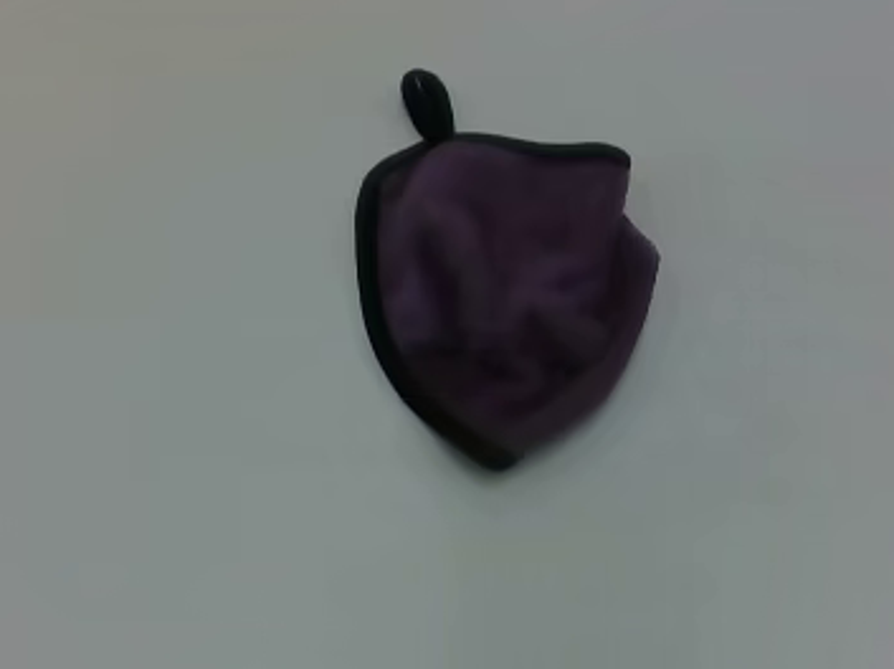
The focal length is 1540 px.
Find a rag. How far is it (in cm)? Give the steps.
Location: (505, 297)
Edges: (354, 230), (636, 343)
Apparent size = sqrt((636 - 354)^2 + (343 - 230)^2) = 304 px
Actual size ≈ 12.3 cm
Depth = focal length * actual size / apparent size = 1540 * 12.3 / 304 = 62.3 cm
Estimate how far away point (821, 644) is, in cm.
53.6
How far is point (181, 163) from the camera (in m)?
0.638
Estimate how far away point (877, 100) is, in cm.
67.8
